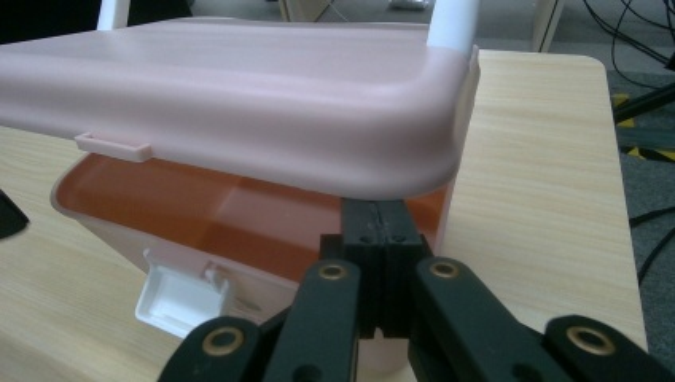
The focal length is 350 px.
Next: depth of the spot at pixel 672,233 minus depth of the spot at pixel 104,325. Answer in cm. 58.5
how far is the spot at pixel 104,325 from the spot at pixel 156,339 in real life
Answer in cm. 4.9
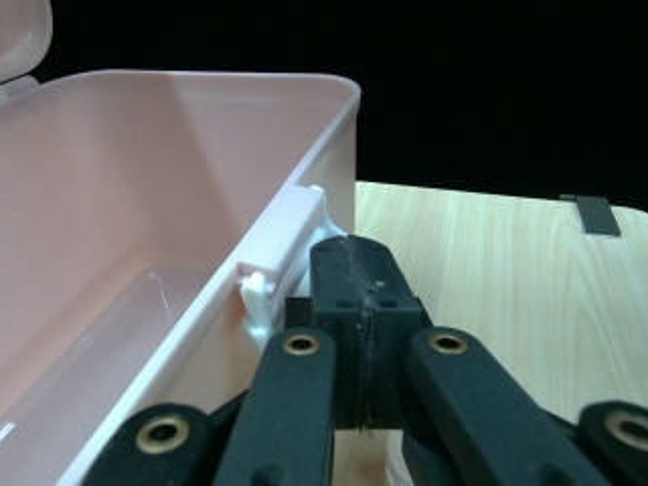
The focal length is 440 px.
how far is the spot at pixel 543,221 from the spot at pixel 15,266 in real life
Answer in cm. 31.9
